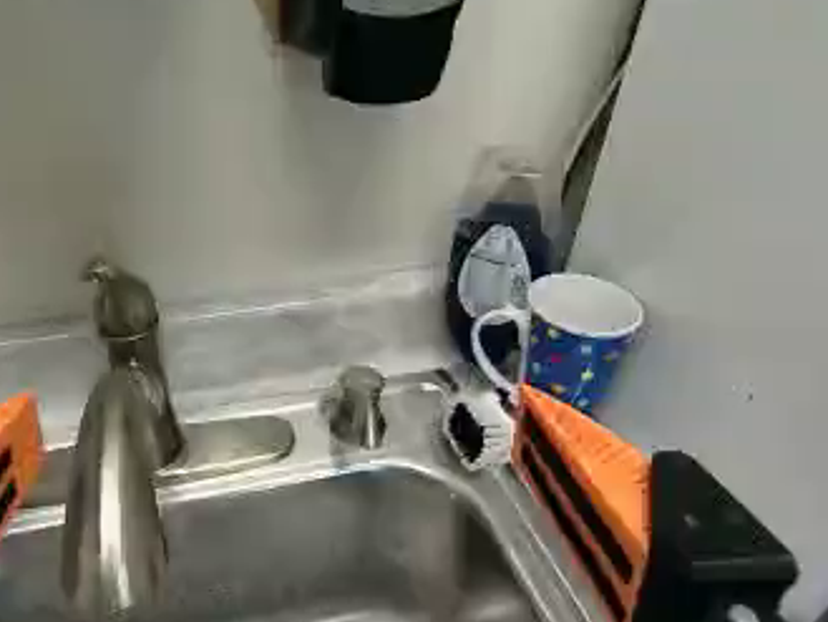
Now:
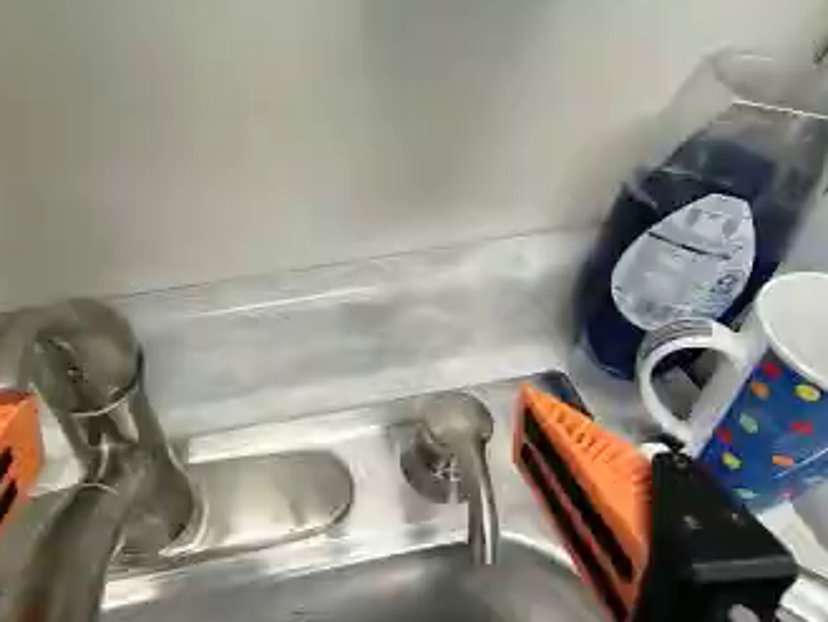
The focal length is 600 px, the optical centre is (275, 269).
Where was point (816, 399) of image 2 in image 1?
[559, 337]
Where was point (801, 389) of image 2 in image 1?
[550, 332]
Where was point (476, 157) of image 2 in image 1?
[364, 213]
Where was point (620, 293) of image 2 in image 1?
[463, 298]
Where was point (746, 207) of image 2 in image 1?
[513, 231]
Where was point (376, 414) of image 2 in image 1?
[312, 396]
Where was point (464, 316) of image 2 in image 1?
[370, 325]
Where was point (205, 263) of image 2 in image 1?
[193, 284]
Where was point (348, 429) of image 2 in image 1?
[293, 404]
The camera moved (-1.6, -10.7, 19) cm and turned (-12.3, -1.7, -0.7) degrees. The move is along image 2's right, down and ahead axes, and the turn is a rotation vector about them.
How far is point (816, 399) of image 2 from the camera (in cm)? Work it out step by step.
Same point in image 1: (559, 337)
Lens distortion: small
Without the rotation = (559, 337) rotated by (12.3, 1.7, 0.7) degrees = (581, 211)
Disparity in x = 581 − 816 = -235 px
Pixels from centre = 581 − 275 = 306 px
Depth = (focal length × move right − pixels from centre × move ahead) ÷ disparity = (600 × (-1.6) − 306 × 19) ÷ (-235) = (-960 − 5814) ÷ (-235) = -6774 ÷ (-235) = 28.8 cm
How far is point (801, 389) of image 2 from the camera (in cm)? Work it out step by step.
Same point in image 1: (550, 332)
Lens distortion: small
Without the rotation = (550, 332) rotated by (12.3, 1.7, 0.7) degrees = (572, 206)
Disparity in x = 572 − 801 = -229 px
Pixels from centre = 572 − 275 = 297 px
Depth = (focal length × move right − pixels from centre × move ahead) ÷ disparity = (600 × (-1.6) − 297 × 19) ÷ (-229) = (-960 − 5643) ÷ (-229) = -6603 ÷ (-229) = 28.8 cm
